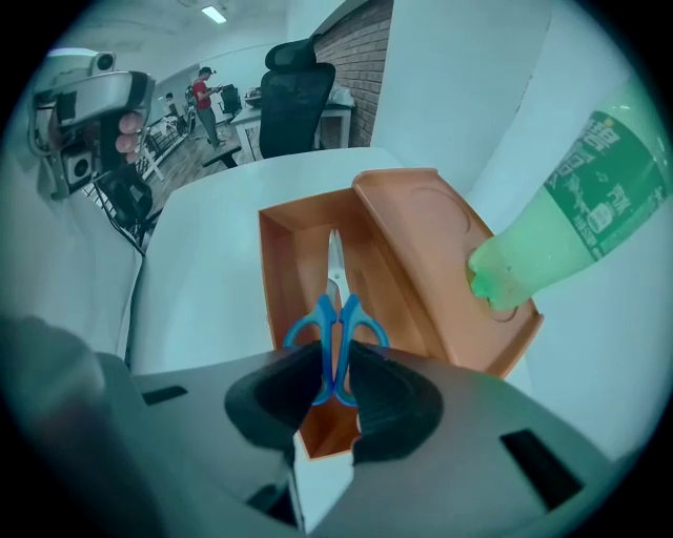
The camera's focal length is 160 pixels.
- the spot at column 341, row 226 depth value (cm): 21.8
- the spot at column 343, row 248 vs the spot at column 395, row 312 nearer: spot at column 395, row 312
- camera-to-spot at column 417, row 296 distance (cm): 12.4
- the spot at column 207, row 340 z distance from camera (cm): 15.4
